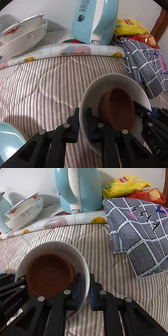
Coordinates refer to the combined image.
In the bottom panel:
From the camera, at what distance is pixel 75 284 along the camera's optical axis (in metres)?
0.090

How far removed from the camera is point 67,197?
15.9cm

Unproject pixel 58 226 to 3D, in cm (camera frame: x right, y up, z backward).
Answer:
(-7.5, 7.4, -23.0)

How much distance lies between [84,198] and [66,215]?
0.068 metres

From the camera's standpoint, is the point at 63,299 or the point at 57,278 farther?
the point at 57,278

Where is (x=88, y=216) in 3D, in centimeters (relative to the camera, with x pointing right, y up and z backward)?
(1.2, 9.0, -20.0)

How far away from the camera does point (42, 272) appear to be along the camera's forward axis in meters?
0.116

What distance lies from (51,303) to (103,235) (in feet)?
0.574

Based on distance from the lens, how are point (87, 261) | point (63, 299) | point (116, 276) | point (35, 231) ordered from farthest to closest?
point (35, 231) → point (87, 261) → point (116, 276) → point (63, 299)

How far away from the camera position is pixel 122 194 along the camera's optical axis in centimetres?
20.3

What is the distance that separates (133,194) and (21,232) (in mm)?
415

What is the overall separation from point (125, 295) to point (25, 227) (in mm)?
356

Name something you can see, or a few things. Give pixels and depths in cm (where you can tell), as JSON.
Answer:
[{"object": "white bowl", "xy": [59, 248], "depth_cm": 13.4}, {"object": "brown bowl", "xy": [49, 275], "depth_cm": 11.8}, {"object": "blue jug", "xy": [0, 208]}, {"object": "grey patterned cloth", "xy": [150, 234], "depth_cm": 12.9}]

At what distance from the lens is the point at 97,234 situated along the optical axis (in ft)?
0.651

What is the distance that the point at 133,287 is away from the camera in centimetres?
12.4

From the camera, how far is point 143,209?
139 mm

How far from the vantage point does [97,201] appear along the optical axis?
217mm

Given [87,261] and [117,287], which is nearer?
[117,287]
